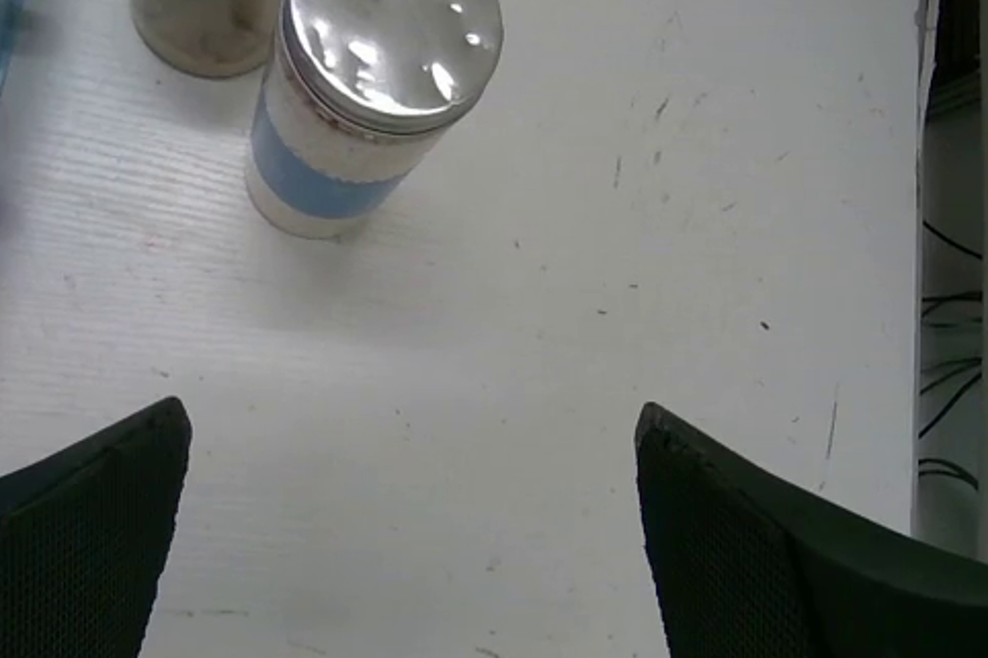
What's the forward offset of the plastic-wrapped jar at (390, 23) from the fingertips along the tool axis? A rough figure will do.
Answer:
4 inches.
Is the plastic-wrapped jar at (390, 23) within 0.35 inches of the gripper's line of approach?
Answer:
No.
